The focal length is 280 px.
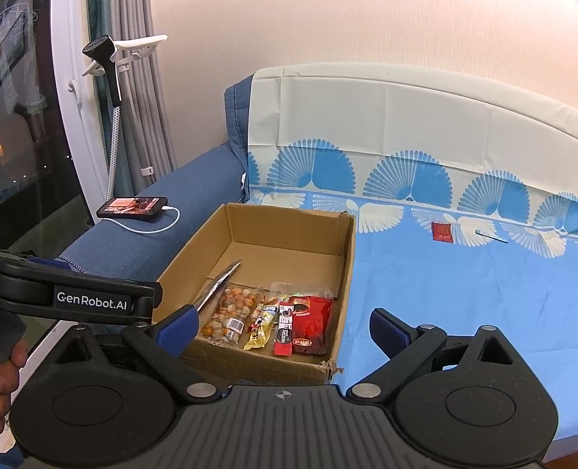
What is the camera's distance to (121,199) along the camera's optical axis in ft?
1.83

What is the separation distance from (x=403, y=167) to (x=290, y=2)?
0.70m

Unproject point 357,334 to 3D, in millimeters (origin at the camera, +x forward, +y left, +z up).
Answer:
(452, -119, -171)

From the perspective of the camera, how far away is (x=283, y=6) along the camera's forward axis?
73.9cm

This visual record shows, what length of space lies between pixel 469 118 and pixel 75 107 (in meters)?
1.45

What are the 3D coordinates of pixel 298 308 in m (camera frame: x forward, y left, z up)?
(0.444, -0.016, -0.120)

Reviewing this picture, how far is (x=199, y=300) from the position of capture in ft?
1.57

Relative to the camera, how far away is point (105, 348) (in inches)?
2.92

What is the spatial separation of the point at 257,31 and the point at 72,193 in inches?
42.41

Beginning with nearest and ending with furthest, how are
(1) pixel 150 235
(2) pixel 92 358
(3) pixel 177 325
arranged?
1. (2) pixel 92 358
2. (3) pixel 177 325
3. (1) pixel 150 235

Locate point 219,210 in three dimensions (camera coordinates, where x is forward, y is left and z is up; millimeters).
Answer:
(580, 147, 52)

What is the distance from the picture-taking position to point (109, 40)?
54.7 cm

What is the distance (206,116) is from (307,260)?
0.81 meters

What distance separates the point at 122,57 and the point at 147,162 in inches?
16.40

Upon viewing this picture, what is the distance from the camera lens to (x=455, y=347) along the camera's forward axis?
7.6cm

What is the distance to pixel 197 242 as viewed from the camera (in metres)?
0.51

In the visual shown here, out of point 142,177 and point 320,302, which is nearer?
point 320,302

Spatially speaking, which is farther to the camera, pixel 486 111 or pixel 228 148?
pixel 228 148

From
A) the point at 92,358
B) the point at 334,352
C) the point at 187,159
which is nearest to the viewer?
the point at 92,358

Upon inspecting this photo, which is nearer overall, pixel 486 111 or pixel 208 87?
pixel 486 111

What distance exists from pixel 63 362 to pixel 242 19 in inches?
44.03

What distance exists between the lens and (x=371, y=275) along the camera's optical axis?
1.887 feet

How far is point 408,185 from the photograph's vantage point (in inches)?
29.98
